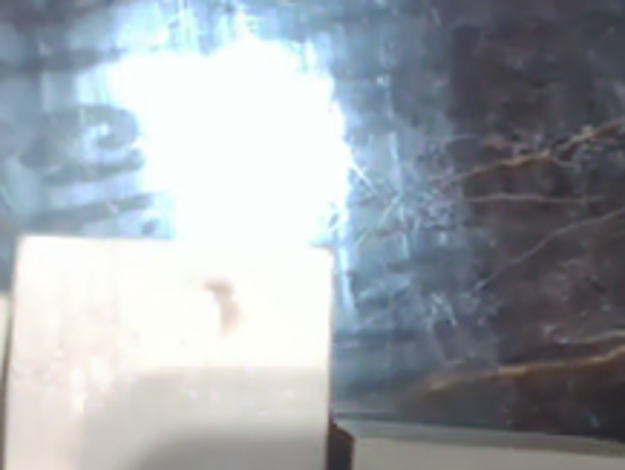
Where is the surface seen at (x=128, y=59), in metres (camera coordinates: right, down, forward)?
(-0.035, -0.033, 0.245)

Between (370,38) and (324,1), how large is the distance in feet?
0.04

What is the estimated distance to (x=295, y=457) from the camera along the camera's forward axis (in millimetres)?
195

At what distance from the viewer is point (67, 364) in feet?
0.64

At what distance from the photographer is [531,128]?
0.820ft

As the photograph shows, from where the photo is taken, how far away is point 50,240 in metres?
0.19

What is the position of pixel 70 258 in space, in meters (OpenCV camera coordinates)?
(-0.036, 0.003, 0.194)

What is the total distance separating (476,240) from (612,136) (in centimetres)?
3.2

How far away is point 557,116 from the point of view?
25.0 centimetres

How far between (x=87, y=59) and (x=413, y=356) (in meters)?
0.08

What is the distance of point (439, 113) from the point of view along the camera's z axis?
249mm

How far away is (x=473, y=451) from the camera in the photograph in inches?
7.14

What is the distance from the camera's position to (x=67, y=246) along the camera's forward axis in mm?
194

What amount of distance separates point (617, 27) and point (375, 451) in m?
0.11

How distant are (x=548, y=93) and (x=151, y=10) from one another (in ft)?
0.25

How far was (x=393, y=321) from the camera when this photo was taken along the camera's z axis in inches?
9.72

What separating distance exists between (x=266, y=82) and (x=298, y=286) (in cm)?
6.2

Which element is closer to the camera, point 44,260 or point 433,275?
point 44,260

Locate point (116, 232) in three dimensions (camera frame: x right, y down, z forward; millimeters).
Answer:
(-37, -1, 243)

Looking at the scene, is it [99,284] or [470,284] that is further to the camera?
[470,284]

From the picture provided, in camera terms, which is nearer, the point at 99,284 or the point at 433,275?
the point at 99,284
